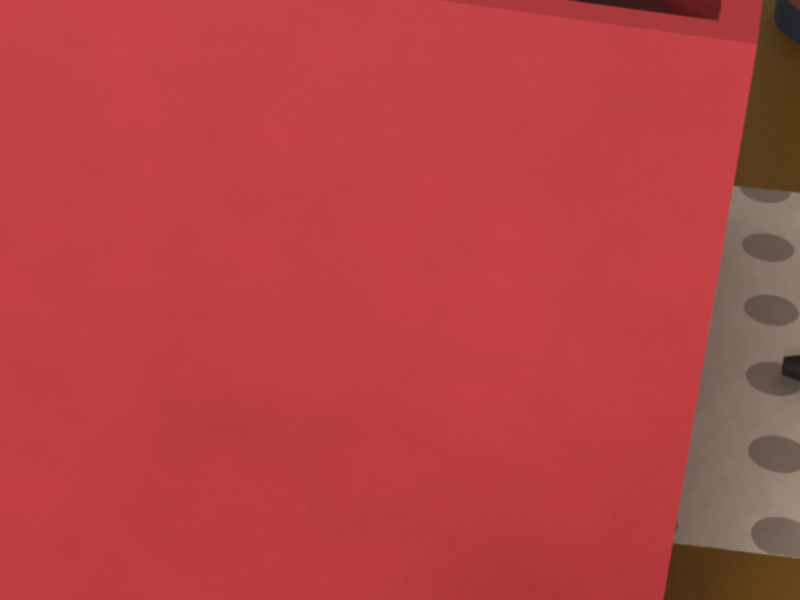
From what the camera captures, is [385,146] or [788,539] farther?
[788,539]

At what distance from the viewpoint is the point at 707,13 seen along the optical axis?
2.438 ft

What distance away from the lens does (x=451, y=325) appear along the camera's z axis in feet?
1.566

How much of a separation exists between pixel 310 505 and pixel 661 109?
0.137m

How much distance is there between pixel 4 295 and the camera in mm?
496

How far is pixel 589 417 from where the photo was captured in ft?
1.587

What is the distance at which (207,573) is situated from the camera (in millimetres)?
531

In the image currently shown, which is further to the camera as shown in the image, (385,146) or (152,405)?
(152,405)

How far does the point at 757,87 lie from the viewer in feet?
2.889

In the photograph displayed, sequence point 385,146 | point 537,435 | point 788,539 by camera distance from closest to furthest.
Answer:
point 385,146, point 537,435, point 788,539

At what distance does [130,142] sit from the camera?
1.532 ft

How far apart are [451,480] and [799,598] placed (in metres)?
0.166

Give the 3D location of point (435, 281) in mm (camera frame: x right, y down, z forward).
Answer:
(8, -4, 472)

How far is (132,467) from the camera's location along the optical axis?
517mm

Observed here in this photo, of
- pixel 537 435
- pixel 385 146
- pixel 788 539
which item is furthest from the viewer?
pixel 788 539

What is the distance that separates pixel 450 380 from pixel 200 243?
0.064m

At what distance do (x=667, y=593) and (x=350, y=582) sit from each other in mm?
133

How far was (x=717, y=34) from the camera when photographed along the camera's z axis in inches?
16.90

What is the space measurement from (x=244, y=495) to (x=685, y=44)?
0.160 m

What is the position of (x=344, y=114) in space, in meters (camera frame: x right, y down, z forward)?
(-0.012, -0.039, 0.453)

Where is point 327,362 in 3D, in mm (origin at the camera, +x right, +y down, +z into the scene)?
(-16, 14, 489)

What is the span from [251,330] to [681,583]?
194 mm
